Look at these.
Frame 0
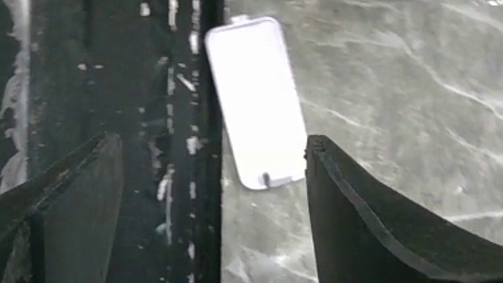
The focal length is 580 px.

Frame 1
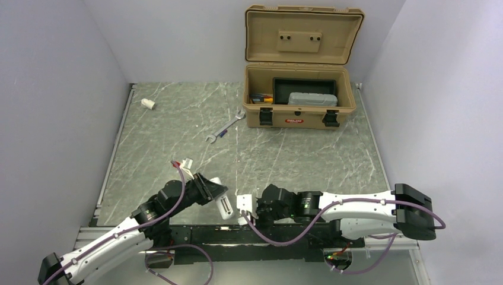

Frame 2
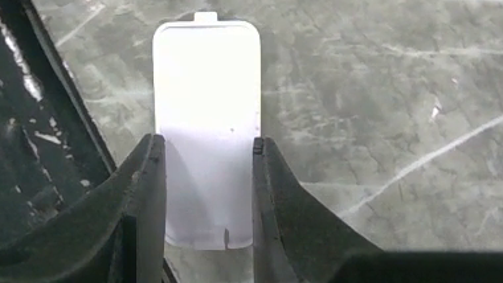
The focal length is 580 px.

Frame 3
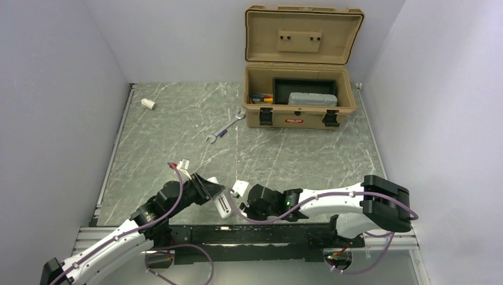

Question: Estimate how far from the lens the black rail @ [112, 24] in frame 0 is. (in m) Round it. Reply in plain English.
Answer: The distance between the camera and the black rail @ [112, 24] in frame 0 comes out to 0.21 meters.

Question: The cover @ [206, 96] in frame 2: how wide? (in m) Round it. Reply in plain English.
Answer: From the image, the width of the cover @ [206, 96] in frame 2 is estimated at 0.03 meters.

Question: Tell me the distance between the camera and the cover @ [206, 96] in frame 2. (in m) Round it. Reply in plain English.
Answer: The distance between the lens and the cover @ [206, 96] in frame 2 is 0.15 meters.

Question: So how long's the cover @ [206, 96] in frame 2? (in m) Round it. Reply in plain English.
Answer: The longest visible dimension of the cover @ [206, 96] in frame 2 is 0.06 meters.

